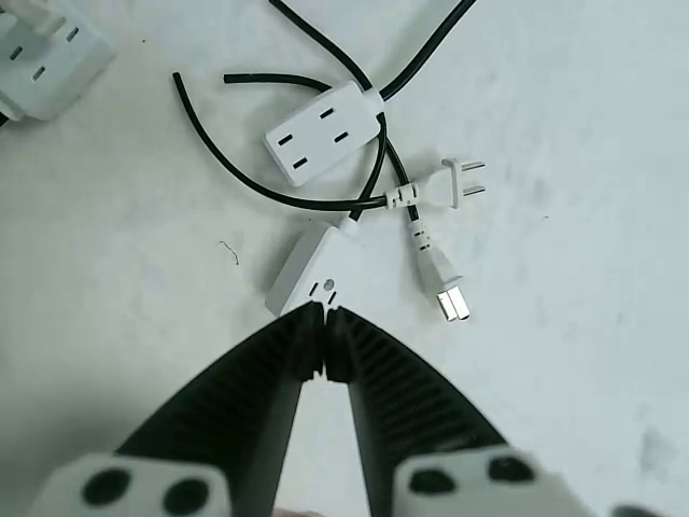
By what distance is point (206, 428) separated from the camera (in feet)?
0.288

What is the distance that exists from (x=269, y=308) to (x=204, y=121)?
0.093 m

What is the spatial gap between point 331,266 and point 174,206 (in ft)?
0.269

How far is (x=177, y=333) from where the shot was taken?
0.784 feet

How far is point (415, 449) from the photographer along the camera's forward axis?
8.3 cm

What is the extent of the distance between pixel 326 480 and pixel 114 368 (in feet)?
0.396

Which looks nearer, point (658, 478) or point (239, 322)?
point (239, 322)

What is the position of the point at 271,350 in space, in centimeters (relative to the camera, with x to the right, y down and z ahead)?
(-2.0, 2.1, 11.3)

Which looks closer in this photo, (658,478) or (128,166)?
(128,166)

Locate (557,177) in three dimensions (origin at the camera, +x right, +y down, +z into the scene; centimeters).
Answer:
(10.1, -4.1, 24.6)

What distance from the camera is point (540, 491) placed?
0.072 meters

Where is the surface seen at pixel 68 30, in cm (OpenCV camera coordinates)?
(-12.4, -9.8, 20.9)

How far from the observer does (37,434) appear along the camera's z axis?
23.9cm

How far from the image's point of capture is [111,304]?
0.235 meters

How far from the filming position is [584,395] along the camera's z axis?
0.852ft

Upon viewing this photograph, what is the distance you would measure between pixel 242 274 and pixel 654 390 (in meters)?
0.227

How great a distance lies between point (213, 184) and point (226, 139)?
0.022 m

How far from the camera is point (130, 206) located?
231mm

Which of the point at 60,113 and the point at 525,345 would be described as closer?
the point at 60,113

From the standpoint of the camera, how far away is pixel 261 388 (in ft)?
0.327
